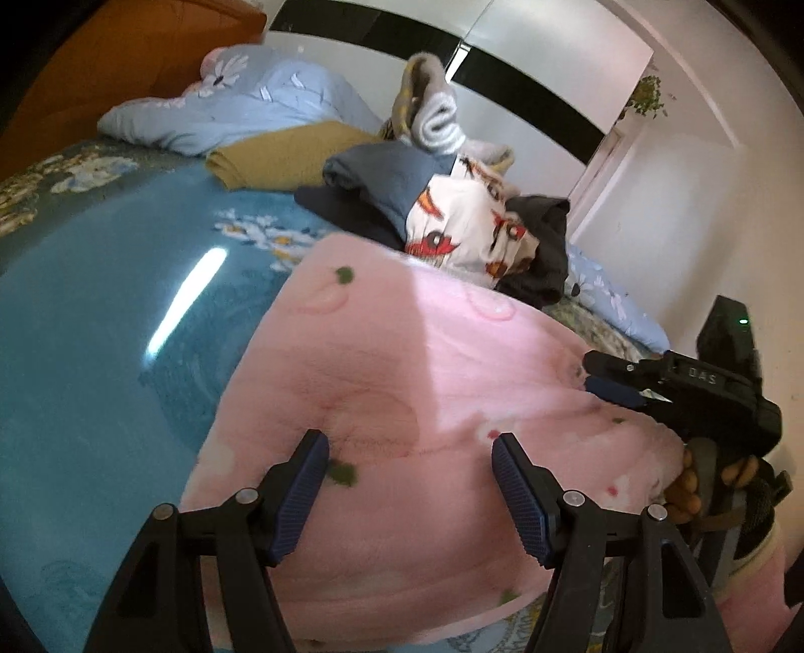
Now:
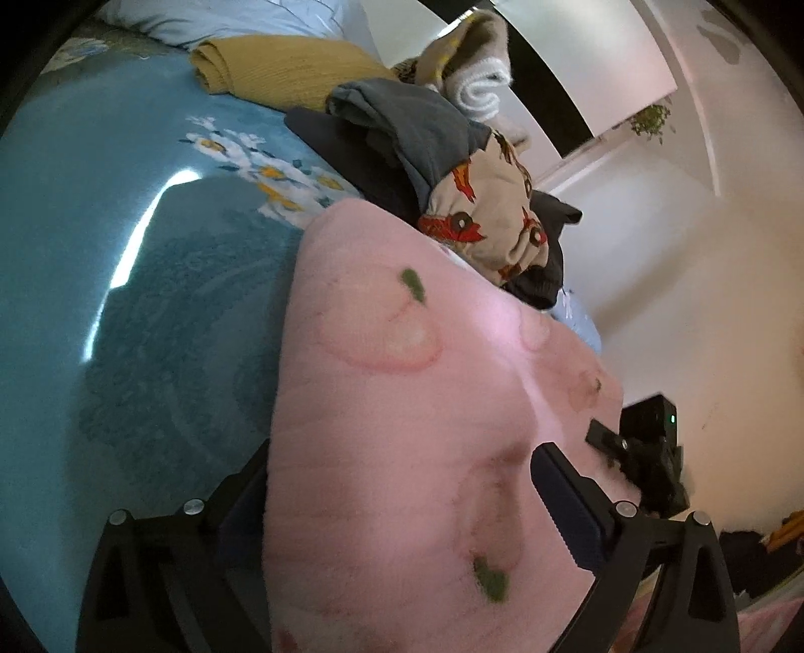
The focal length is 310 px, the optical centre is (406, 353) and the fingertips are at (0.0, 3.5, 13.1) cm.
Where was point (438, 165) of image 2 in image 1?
[406, 199]
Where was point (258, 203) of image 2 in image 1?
[270, 262]
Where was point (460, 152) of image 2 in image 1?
[423, 183]
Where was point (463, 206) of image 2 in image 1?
[434, 225]
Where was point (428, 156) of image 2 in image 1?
[396, 195]
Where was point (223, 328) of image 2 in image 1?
[234, 334]
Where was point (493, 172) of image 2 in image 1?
[453, 189]
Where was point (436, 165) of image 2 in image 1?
[403, 200]
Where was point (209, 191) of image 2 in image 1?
[232, 259]
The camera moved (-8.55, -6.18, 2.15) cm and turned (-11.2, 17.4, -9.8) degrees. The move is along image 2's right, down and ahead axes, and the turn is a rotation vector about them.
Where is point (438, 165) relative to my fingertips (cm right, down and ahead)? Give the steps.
In image 1: (406, 199)
Lens distortion: significant, but it mostly cancels in the depth
Corrected for the turn = (406, 199) rotated by (11.2, -17.4, 9.8) degrees = (340, 100)
Parallax in x = 340 − 438 = -98 px
Pixels from centre = 340 − 406 = -66 px
Depth = (focal length × move right − pixels from centre × move ahead) / parallax = (310 × (-8.55) − (-66) × 2.15) / (-98) = (-2650.5 − (-141.9)) / (-98) = -2508.6 / (-98) = 25.6 cm
Right of the camera ≈ 3.1 cm
Down from the camera ≈ -18.0 cm
Offset = (right, down, depth) − fingertips = (3.1, -18.0, 25.6) − (0.0, 3.5, 13.1) = (3.1, -21.5, 12.5) cm
Between the fingers? no
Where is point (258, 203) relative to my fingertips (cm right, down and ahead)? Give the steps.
In image 1: (270, 262)
Lens distortion: significant, but it mostly cancels in the depth
Corrected for the turn = (270, 262) rotated by (11.2, -17.4, 9.8) degrees = (144, 122)
Parallax in x = 144 − 258 = -114 px
Pixels from centre = 144 − 406 = -262 px
Depth = (focal length × move right − pixels from centre × move ahead) / parallax = (310 × (-8.55) − (-262) × 2.15) / (-114) = (-2650.5 − (-563.3)) / (-114) = -2087.2 / (-114) = 18.3 cm
Right of the camera ≈ -10.5 cm
Down from the camera ≈ -10.6 cm
Offset = (right, down, depth) − fingertips = (-10.5, -10.6, 18.3) − (0.0, 3.5, 13.1) = (-10.5, -14.1, 5.2) cm
Between the fingers? no
